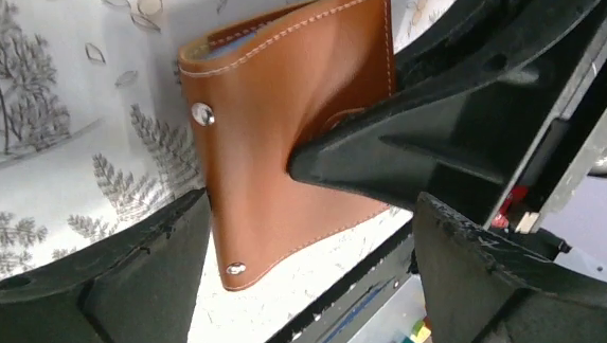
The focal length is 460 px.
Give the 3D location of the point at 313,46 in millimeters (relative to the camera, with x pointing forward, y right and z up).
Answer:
(145, 3, 41)

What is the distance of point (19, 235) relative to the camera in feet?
0.418

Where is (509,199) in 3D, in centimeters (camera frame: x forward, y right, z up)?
(16.8, 7.7, -1.0)

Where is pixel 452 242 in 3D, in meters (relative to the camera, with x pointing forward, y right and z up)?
(0.105, 0.034, -0.016)

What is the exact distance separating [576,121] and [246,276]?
0.132 metres

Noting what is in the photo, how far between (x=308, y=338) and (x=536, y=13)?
327mm

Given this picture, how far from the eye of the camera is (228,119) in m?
0.133

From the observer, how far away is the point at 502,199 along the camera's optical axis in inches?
6.50

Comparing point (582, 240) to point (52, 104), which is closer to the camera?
point (52, 104)

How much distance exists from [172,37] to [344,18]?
0.056 m

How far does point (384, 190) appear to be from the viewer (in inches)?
6.89

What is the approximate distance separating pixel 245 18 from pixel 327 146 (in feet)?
0.169

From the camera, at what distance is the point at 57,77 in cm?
11.1

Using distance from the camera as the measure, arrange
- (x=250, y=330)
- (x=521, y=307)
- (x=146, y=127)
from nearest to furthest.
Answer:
(x=521, y=307) → (x=146, y=127) → (x=250, y=330)

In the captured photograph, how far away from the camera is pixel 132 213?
157mm

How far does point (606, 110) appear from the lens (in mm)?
147

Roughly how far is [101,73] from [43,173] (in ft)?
0.101

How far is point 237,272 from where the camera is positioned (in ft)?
0.561

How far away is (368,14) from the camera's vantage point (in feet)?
0.496

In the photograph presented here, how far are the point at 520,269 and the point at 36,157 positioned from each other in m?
0.116

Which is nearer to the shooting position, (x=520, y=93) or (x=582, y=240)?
(x=520, y=93)

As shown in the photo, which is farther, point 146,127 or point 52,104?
point 146,127

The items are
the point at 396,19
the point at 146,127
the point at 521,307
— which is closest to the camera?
the point at 521,307
